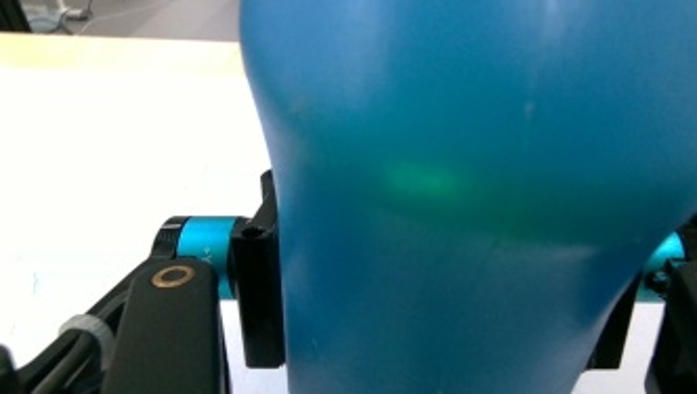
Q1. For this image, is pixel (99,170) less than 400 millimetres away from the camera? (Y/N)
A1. Y

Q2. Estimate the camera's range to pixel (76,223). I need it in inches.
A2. About 9.7 inches

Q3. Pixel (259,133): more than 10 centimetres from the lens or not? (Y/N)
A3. Y

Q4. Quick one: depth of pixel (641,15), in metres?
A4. About 0.041 metres

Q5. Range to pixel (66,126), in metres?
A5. About 0.318 metres

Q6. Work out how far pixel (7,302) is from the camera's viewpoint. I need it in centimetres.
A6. About 20.9 centimetres

